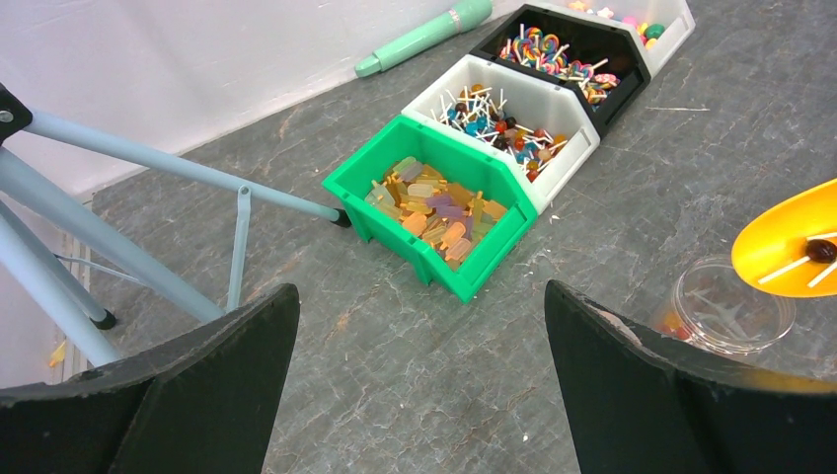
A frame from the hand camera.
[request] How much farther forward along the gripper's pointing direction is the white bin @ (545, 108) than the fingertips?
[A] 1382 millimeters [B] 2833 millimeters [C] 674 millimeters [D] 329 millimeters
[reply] [D] 329 millimeters
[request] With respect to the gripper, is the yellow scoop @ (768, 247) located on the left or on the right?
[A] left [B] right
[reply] [B] right
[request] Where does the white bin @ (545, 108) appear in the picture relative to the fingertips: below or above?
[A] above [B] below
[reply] [A] above
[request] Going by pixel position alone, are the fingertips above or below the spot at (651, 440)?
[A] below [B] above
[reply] [B] above
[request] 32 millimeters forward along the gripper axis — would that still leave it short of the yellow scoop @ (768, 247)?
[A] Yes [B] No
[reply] [A] Yes
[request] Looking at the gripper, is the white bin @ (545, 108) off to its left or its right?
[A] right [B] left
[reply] [A] right
